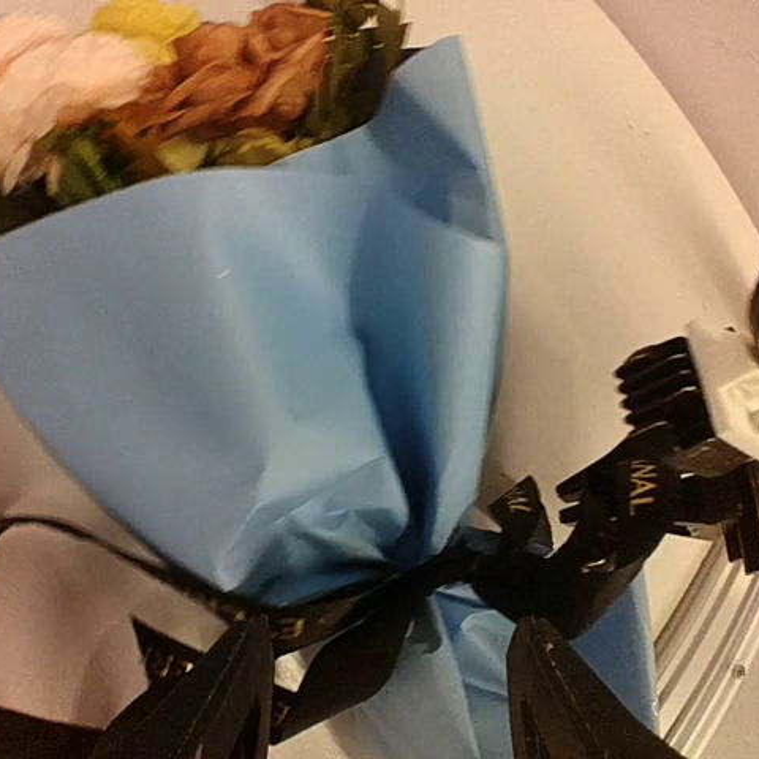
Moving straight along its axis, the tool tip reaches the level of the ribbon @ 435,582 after 6.1 centimetres.
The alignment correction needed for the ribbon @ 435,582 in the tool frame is 1.2 centimetres to the right and 5.0 centimetres down.
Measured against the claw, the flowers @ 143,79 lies left.
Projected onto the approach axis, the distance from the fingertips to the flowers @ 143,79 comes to 11.1 centimetres.
